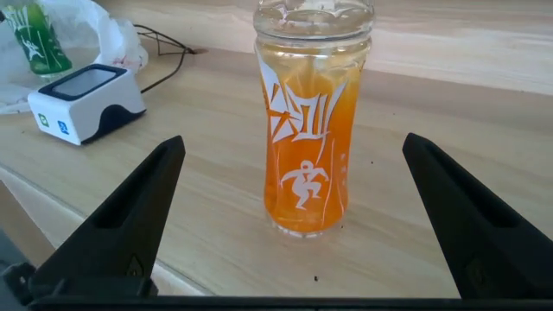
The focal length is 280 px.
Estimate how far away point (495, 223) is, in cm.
8.0
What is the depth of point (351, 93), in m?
0.165
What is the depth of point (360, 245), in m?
0.232
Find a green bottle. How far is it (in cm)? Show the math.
Pixel: (28, 21)
Edges: (21, 44), (53, 28)
Size in the image = √((53 − 21)² + (44 − 28)²) = 36 px
True size ≈ 6.5 cm
Distance from the camera = focal length × true size / size in the image = 280 × 6.5 / 36 = 50.6 cm
